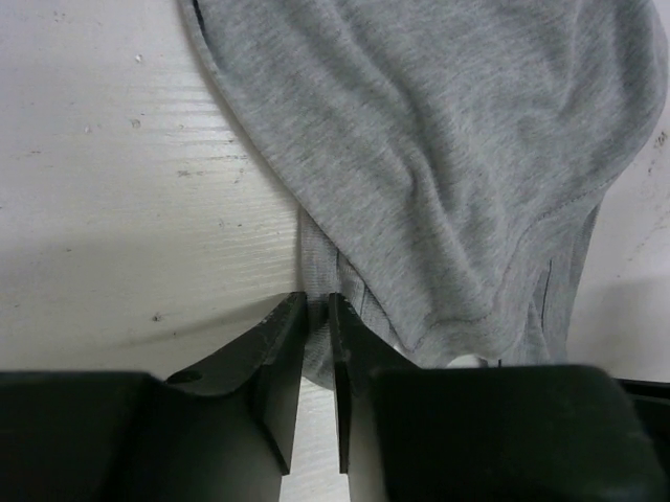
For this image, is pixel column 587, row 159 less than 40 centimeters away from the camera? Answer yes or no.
Yes.
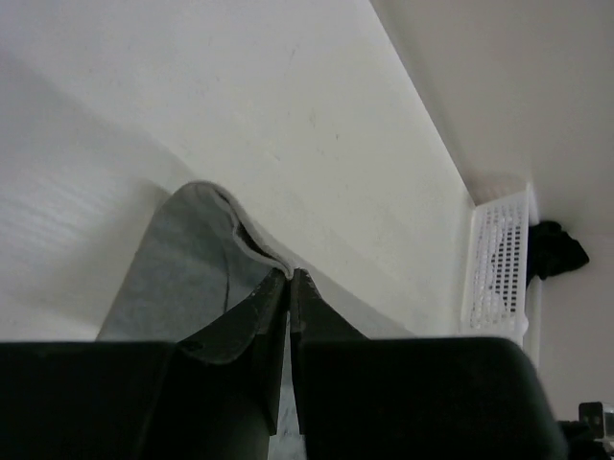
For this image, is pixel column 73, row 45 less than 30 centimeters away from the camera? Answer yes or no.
Yes.
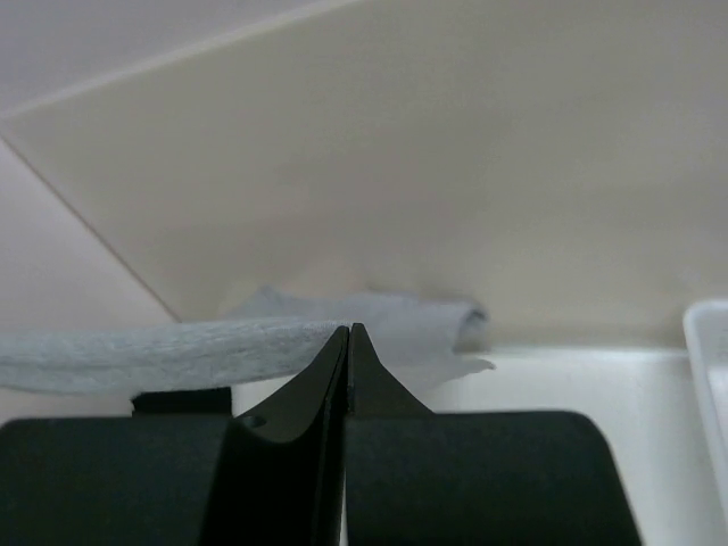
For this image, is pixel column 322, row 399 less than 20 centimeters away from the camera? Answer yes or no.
Yes.
